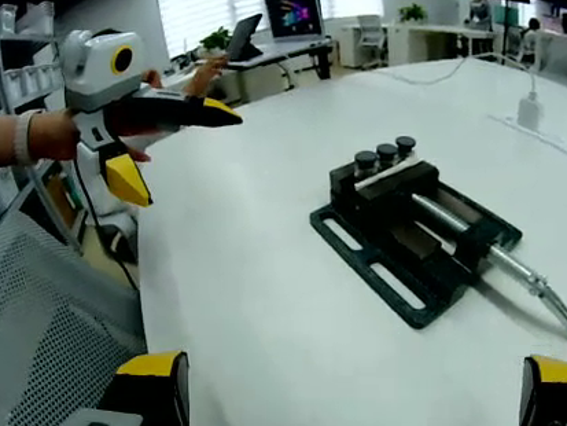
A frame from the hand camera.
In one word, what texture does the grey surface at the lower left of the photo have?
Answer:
Mesh
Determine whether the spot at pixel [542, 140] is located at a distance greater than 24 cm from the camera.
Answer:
Yep
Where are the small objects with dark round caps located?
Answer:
They are held between the jaws of a black vise.
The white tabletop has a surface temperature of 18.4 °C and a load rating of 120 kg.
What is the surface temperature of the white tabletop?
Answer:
18.4 °C
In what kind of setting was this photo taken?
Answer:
It was taken in an office-like room with desks, screens and plants.
